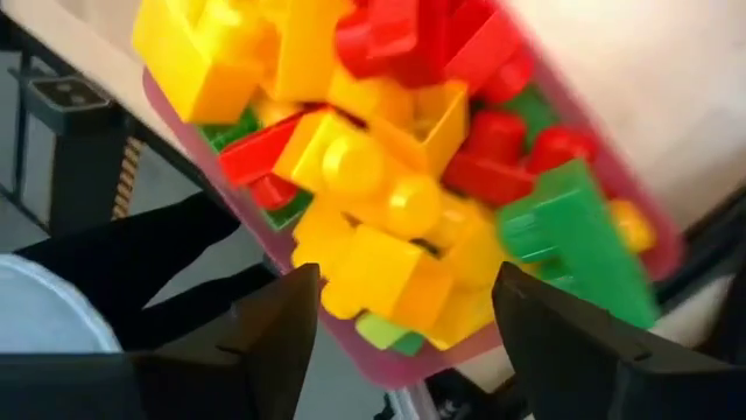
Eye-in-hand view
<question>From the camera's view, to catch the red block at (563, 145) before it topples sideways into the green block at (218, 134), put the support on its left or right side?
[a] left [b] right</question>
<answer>a</answer>
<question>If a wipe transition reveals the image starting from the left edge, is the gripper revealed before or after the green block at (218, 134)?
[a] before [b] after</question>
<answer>b</answer>
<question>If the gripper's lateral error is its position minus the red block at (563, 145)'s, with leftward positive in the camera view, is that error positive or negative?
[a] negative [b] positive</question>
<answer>b</answer>
